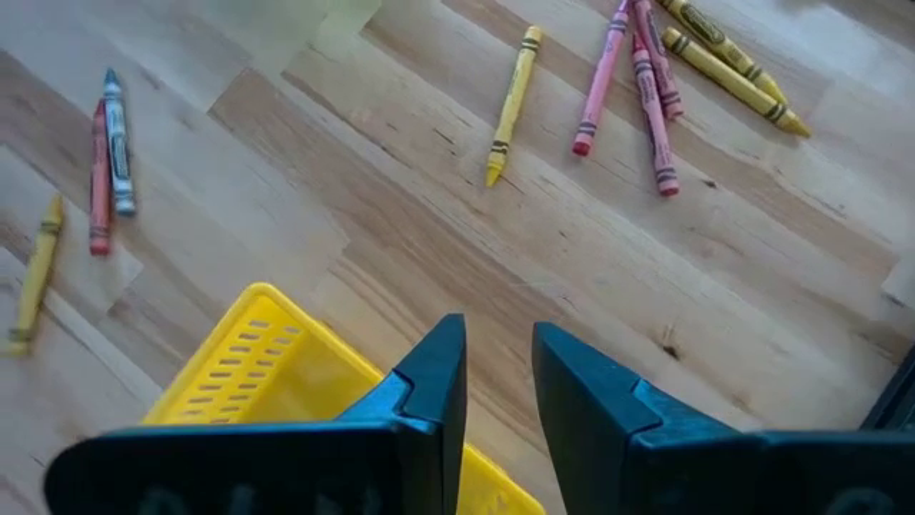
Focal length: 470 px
[request] Is it wrong to say the thin red crayon @ (100, 186) isn't to the right of the yellow crayon @ (496, 159)?
[reply] no
[request] If someone accidentally deleted half the image and the part of the yellow bin @ (275, 371) vanished, which half went, right or left?
[reply] left
[request] Cutting the photo along a vertical line between the yellow crayon @ (496, 159) and the thin red crayon @ (100, 186), which half, left or right, would the yellow crayon @ (496, 159) end up in?
[reply] right
[request] Suppose the image is cut down the middle and the two halves trade places. Would the part of the yellow bin @ (275, 371) then sit in the left-hand half?
[reply] no
